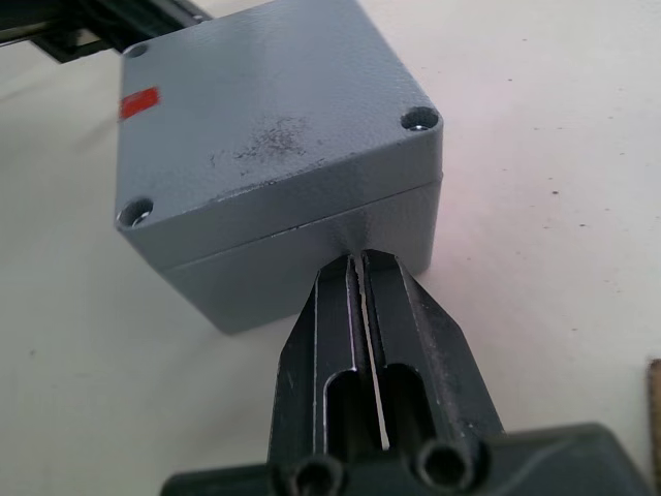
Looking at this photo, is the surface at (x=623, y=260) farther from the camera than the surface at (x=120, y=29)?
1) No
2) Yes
1

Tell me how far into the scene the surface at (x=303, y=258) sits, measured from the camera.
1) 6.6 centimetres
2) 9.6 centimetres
2

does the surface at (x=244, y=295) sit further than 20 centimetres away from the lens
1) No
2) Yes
1

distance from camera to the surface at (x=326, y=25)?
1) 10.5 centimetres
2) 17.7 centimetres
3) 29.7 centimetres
1

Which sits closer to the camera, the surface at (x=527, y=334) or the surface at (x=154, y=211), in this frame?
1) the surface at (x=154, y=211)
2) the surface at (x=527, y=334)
1

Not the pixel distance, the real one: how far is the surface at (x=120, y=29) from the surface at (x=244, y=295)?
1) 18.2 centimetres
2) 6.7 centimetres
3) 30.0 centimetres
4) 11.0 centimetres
4

